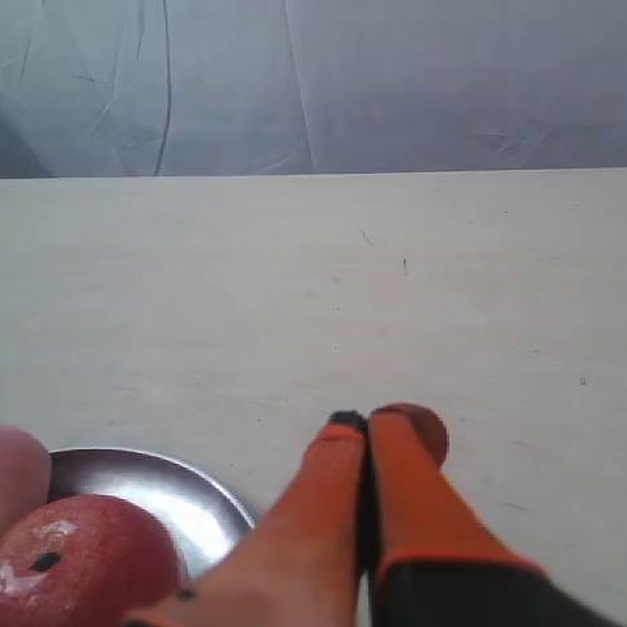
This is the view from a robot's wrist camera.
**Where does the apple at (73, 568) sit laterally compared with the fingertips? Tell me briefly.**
Roughly 10.8 cm left.

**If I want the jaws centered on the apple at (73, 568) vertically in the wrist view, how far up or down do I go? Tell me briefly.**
Estimate: 11.0 cm down.

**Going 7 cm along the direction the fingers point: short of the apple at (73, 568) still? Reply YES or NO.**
YES

